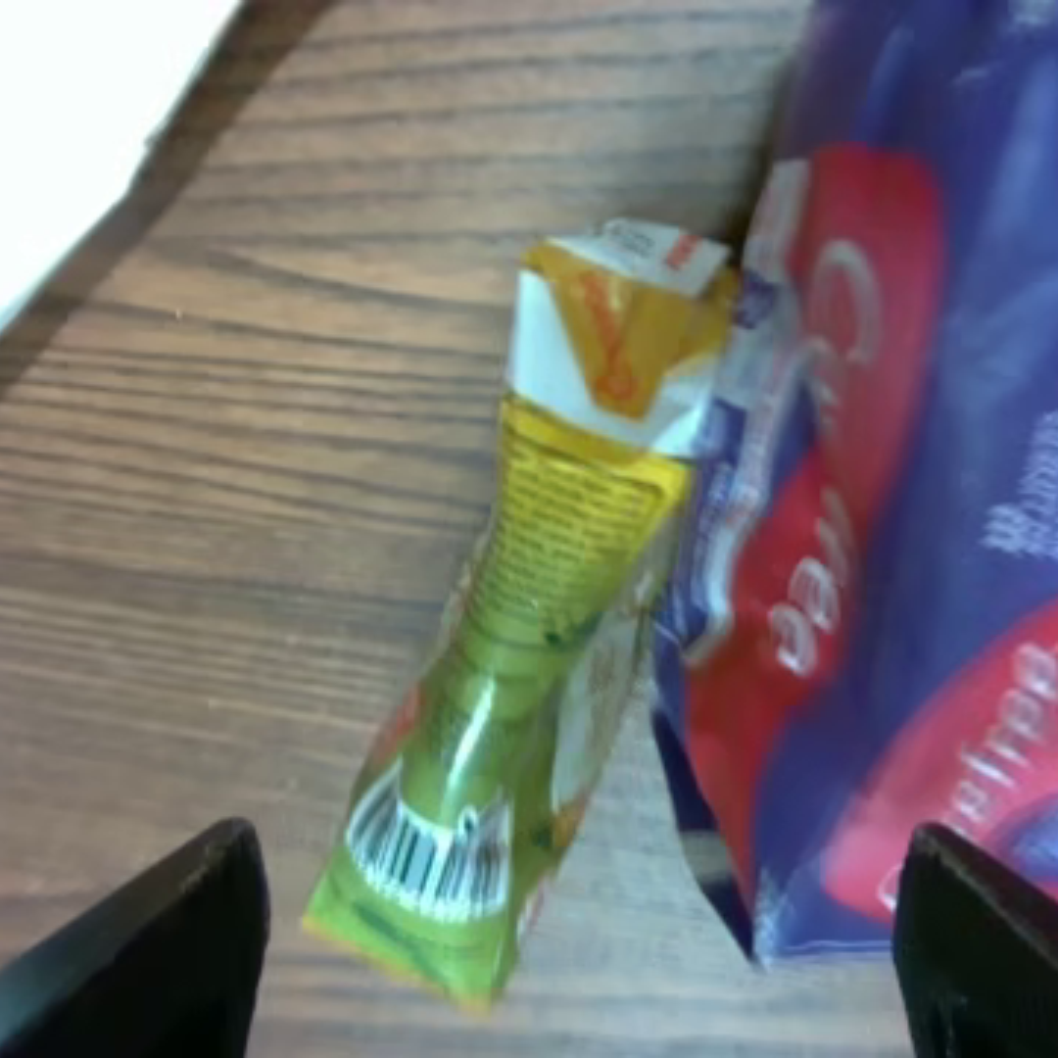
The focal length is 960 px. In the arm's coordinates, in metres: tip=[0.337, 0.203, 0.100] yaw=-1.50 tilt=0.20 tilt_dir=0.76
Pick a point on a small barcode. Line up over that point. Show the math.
Small barcode: pixel (430, 865)
Where the gripper would land: (629, 626)
Offset right in the picture ≈ -0.031 m
Offset up in the picture ≈ -0.038 m
Picture right, in the arm's axes = (cos(yaw), sin(yaw)) = (cos(-1.50), sin(-1.50)) = (0.071, -0.997)
Picture up, in the arm's axes = (-sin(yaw), cos(yaw)) = (0.997, 0.071)
Move = offset right × picture right + offset up × picture up = -0.031 × (0.071, -0.997) + (-0.038) × (0.997, 0.071) = (-0.040, 0.028) m
Target = tip + move = (0.337, 0.203) + (-0.040, 0.028) = (0.297, 0.231) m
Distance to move = √((-0.040)² + 0.028²) = 0.049 m
Lined up already (within 0.02 m)? 0.049 ≥ 0.02, so no
